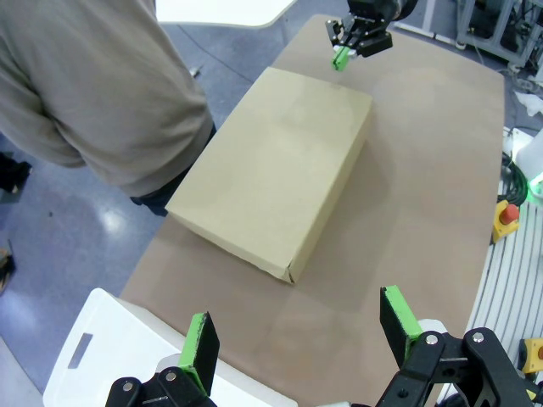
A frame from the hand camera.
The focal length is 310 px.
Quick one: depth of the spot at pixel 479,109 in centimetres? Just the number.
58.9

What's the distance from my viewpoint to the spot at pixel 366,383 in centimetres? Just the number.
43.0

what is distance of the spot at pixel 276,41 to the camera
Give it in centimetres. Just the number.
192.3

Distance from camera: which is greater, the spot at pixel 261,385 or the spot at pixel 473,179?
spot at pixel 473,179

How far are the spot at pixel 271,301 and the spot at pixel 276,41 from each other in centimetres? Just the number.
199.0

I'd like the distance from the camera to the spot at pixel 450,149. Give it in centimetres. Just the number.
56.0

